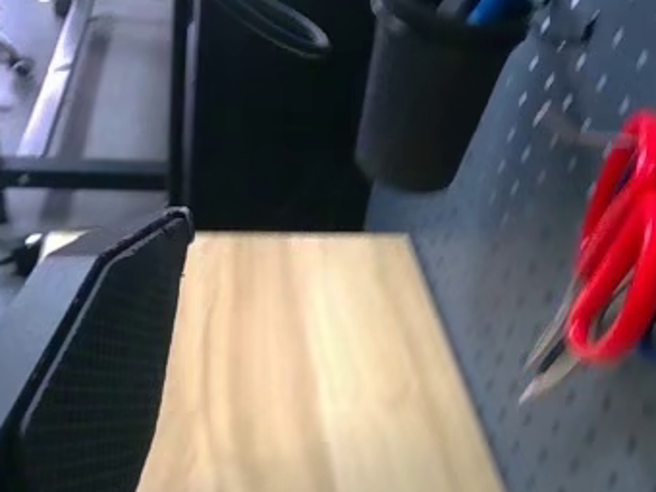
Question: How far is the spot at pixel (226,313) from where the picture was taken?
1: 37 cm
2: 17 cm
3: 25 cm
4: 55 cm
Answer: 4: 55 cm

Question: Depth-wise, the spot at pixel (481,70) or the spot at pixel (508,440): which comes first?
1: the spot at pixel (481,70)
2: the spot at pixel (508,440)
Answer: 1: the spot at pixel (481,70)

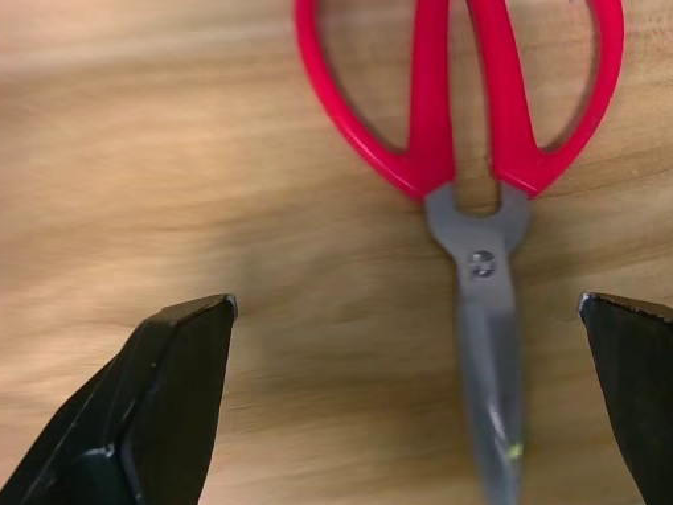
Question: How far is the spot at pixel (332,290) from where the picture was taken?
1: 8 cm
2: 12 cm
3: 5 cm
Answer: 2: 12 cm

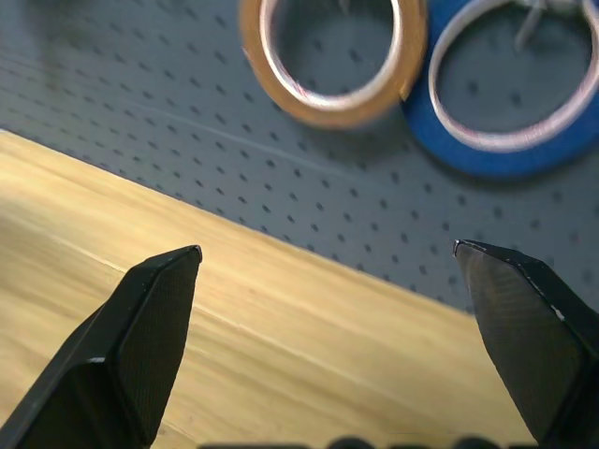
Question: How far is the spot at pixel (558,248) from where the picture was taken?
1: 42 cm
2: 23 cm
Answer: 2: 23 cm

